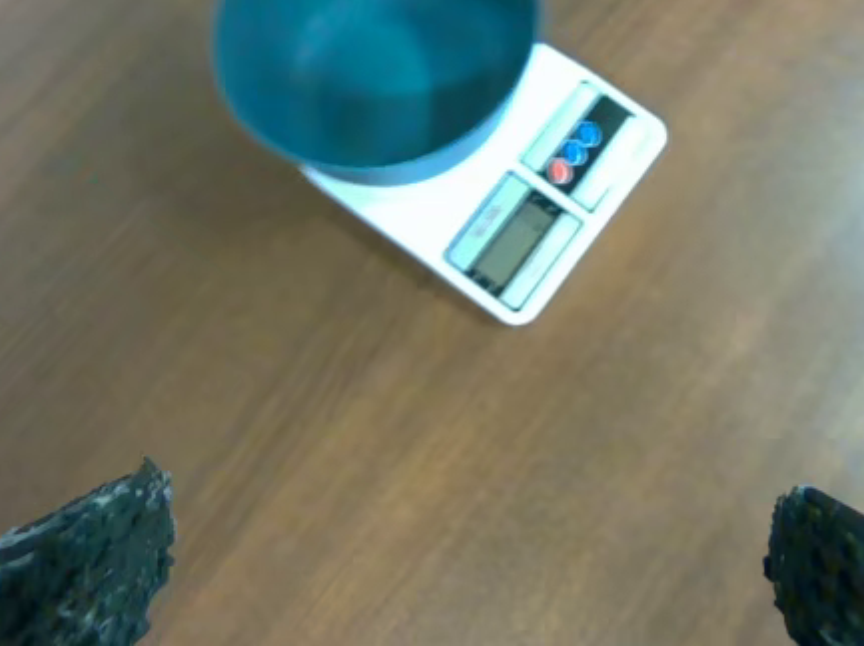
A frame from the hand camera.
if the hand moves 70cm straight ahead, does it still fall short of the scale at [501, 220] Answer: Nope.
Identify whether the scale at [501, 220] is left or right of the gripper in the image. Answer: With respect to the fingers, the scale at [501, 220] is located on the right.
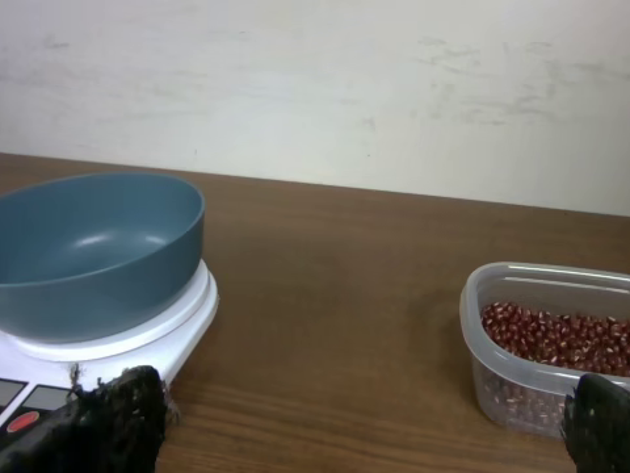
if the hand moves 30cm straight ahead, does it still fall short of the scale at [12, 369] Answer: Nope.
Identify whether the scale at [12, 369] is left or right of the gripper in the image. Answer: With respect to the fingers, the scale at [12, 369] is located on the left.
